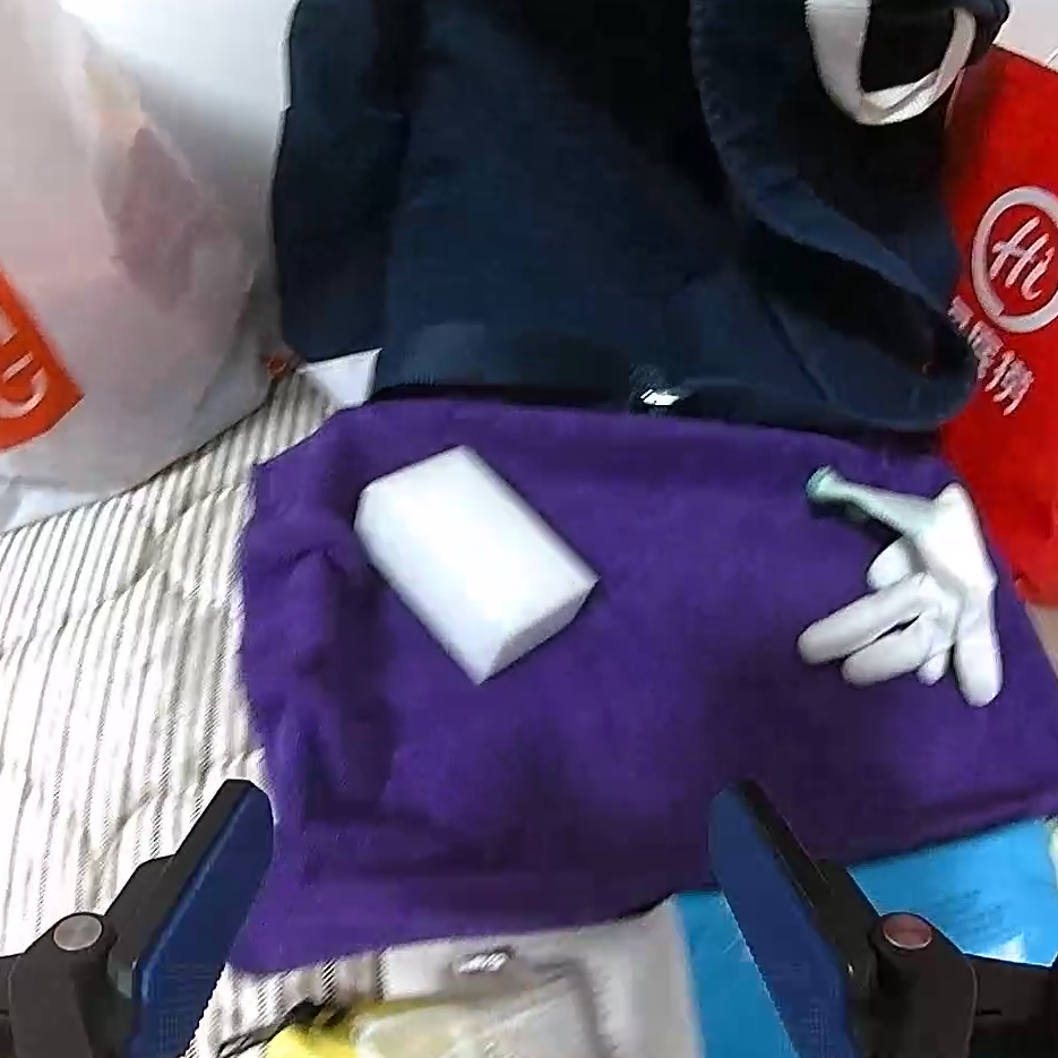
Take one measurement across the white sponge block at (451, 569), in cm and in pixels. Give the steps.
True span ≈ 6.1 cm
Edges: (409, 609), (525, 501)
Apparent span = √((525 − 409)² + (609 − 501)²) = 158 px
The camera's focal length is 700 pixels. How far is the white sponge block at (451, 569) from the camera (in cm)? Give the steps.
Depth = focal length × true span ÷ apparent span = 700 × 6.1 ÷ 158 = 27.0 cm
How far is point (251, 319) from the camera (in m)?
0.330
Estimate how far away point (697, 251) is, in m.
0.331
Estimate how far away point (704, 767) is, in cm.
24.9
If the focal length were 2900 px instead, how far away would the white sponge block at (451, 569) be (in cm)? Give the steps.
Depth = focal length × true span ÷ apparent span = 2900 × 6.1 ÷ 158 = 112.0 cm
